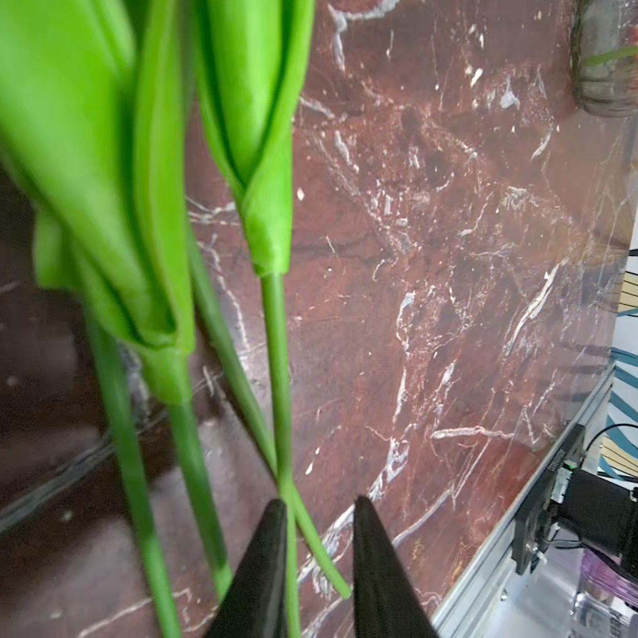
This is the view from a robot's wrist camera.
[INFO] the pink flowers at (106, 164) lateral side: left
